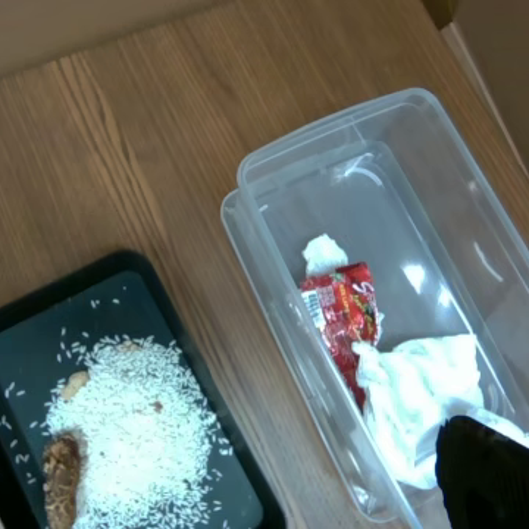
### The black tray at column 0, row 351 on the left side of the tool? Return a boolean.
true

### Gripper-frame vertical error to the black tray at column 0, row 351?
0.170 m down

